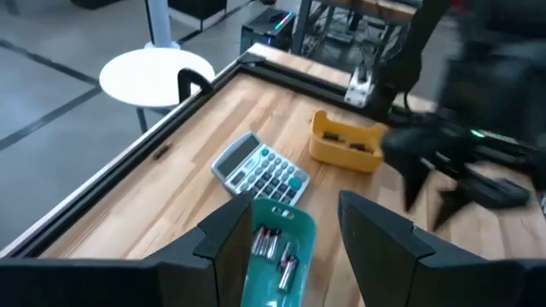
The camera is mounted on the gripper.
If you scatter-plot the objects' pixel coordinates on matplotlib's default y-up axes without inverting them, which of the grey calculator or the small cylindrical battery at (287,278) is plotted higher?
the small cylindrical battery
Suppose you tipped the photo onto its side so its top edge faced right. Which of the grey calculator or the small cylindrical battery at (287,278) would sit nearer the right edge?
the grey calculator
